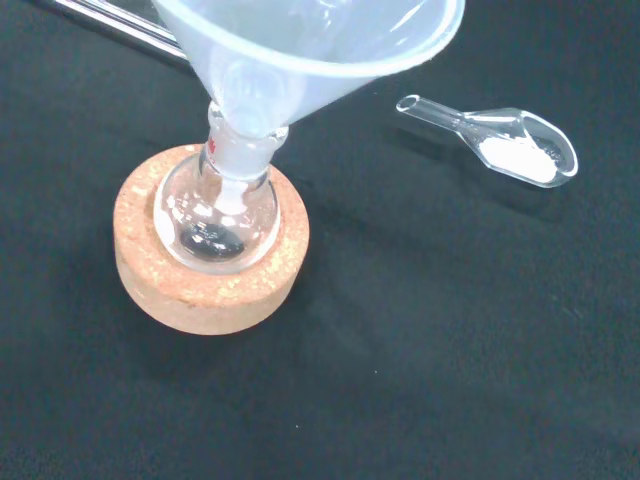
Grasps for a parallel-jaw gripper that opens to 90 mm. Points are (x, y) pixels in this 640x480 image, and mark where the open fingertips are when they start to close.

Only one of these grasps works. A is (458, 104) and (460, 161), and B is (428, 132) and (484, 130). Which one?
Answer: A

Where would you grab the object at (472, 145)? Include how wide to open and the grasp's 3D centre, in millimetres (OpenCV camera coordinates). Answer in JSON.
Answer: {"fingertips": [[485, 105], [485, 176]], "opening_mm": 55, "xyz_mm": [93, -58, 350]}

